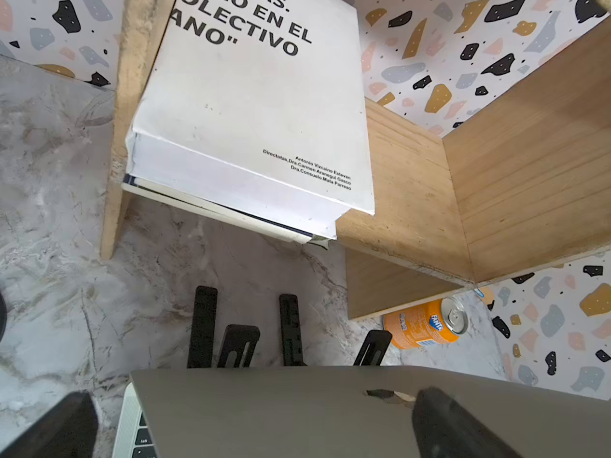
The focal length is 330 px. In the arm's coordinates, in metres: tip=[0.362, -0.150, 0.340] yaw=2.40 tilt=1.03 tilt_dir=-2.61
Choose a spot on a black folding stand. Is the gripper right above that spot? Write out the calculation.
Black folding stand: at (240, 333)
Spot straight below the gripper: (126, 409)
Offset right in the image ~ 0.060 m
Offset up in the image ~ 0.050 m
Image right, in the arm's axes = (cos(yaw), sin(yaw)) = (cos(2.40), sin(2.40)) = (-0.737, 0.675)
Image up, in the arm's axes = (-sin(yaw), cos(yaw)) = (-0.675, -0.737)
Move = offset right * image right + offset up * image up = 0.060 * (-0.737, 0.675) + 0.050 * (-0.675, -0.737) = (-0.078, 0.004) m
Goal = tip + move = (0.362, -0.150) + (-0.078, 0.004) = (0.284, -0.146) m
Distance to move = sqrt((-0.078)**2 + 0.004**2) = 0.078 m
Lined up (within 0.02 m)? 0.078 >= 0.02, so no
